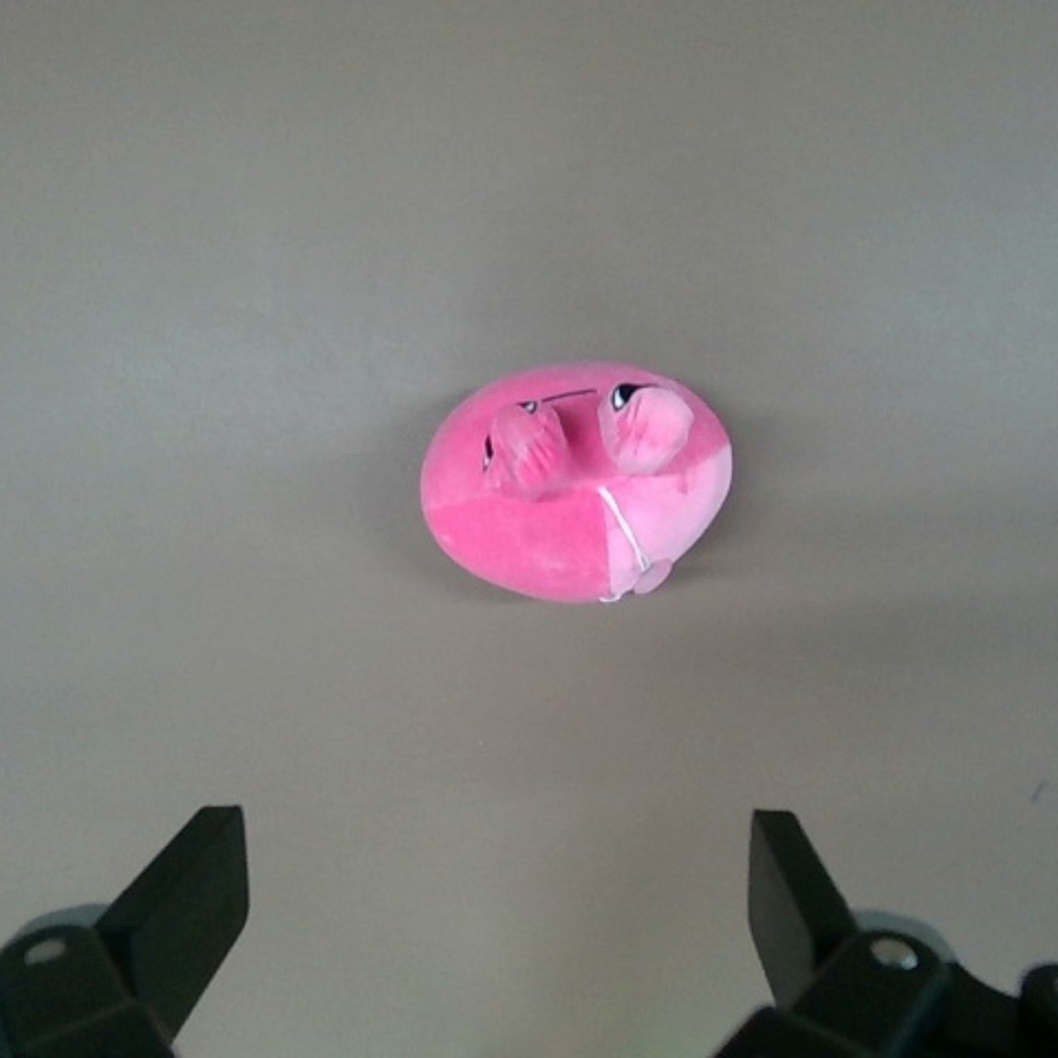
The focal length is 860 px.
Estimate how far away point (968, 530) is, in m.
0.61
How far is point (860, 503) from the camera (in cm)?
60.6
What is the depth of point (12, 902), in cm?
65.8
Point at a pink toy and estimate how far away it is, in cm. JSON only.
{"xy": [576, 479], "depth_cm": 46.2}
